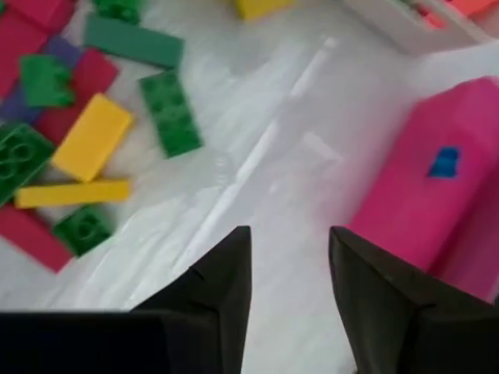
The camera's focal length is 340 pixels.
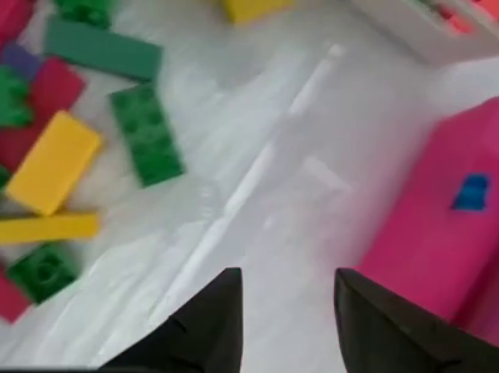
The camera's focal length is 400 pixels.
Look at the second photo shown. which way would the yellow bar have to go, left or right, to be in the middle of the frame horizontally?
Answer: Right.
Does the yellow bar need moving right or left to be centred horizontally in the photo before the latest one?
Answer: Right.
